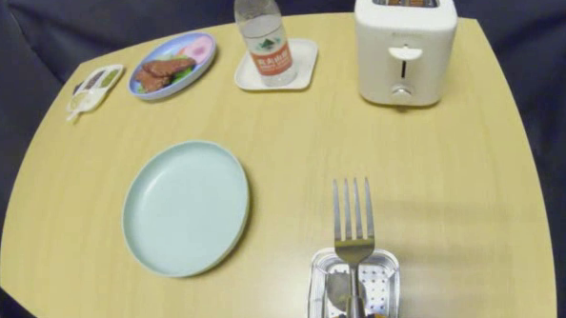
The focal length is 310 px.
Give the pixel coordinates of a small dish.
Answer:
(93, 88)

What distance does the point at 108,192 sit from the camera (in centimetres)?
47.6

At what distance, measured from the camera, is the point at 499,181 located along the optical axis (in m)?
0.320

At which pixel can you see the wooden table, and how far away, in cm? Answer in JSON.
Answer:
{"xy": [459, 198], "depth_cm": 32.5}

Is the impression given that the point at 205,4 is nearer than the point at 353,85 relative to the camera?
No

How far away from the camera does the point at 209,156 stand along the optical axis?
0.436 meters

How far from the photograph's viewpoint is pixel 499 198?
30.8cm

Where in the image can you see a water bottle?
(262, 31)

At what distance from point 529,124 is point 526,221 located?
2.074 feet

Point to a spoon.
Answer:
(338,289)

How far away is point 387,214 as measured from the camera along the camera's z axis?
34.1 centimetres

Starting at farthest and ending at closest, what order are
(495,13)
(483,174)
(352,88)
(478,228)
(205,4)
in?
(205,4) > (495,13) > (352,88) > (483,174) > (478,228)

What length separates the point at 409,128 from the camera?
1.311 ft

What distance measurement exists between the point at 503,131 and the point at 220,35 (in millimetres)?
614

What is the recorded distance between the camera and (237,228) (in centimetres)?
36.8

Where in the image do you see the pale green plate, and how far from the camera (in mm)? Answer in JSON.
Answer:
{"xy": [186, 207], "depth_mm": 411}

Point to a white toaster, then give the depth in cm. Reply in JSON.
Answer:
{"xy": [405, 38], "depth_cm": 30.4}

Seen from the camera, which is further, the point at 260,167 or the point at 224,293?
the point at 260,167

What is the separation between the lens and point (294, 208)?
14.93 inches

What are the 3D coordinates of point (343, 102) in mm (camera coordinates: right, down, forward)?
(88, -99, 453)

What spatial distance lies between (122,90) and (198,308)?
557mm

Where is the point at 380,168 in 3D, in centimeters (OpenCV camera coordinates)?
(12.4, 1.3, 37.8)

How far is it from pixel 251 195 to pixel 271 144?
91mm
